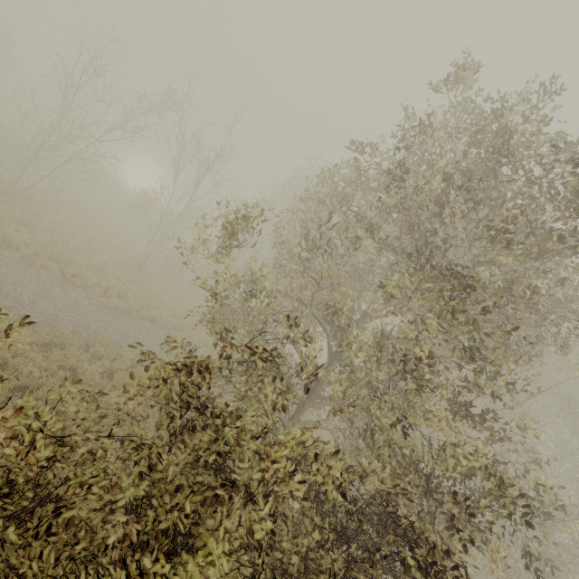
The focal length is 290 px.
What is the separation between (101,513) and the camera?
2889mm

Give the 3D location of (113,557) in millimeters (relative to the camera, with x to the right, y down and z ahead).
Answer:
(-1612, 2458, 2652)

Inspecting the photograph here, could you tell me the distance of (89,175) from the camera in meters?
27.3

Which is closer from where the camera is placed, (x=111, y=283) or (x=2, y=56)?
(x=111, y=283)

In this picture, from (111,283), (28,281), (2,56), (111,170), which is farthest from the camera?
(111,170)

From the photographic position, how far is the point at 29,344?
8734mm

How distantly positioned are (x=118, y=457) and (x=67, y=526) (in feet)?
7.55

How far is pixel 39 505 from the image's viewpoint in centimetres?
331

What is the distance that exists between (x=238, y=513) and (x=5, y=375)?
327 inches

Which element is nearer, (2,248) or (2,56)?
(2,248)

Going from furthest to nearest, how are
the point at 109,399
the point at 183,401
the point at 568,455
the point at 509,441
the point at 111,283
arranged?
the point at 568,455
the point at 111,283
the point at 109,399
the point at 509,441
the point at 183,401

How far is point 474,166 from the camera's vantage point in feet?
16.0

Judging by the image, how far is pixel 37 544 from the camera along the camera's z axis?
8.29ft

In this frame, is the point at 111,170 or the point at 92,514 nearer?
the point at 92,514

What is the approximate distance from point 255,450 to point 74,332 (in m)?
9.99

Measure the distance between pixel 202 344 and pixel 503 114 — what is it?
52.0 ft

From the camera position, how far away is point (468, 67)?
16.6 ft

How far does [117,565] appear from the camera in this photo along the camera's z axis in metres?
2.88

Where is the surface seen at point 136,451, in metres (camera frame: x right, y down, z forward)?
(-1.47, 1.56, 2.78)

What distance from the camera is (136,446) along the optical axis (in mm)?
2729
